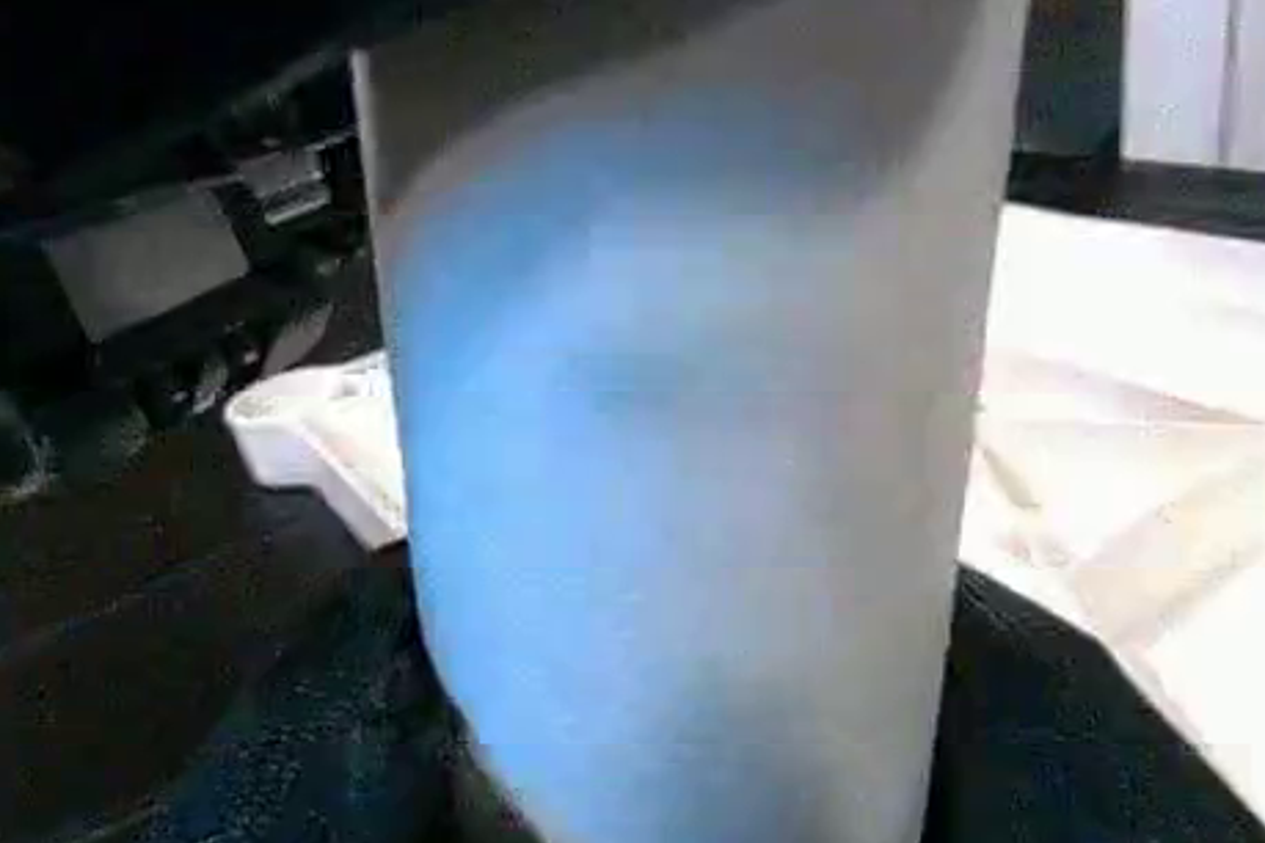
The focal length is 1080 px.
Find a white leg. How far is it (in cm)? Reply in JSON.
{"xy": [690, 174], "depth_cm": 5.9}
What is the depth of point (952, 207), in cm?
6.4
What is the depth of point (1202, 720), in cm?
29.8
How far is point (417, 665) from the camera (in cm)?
8.1
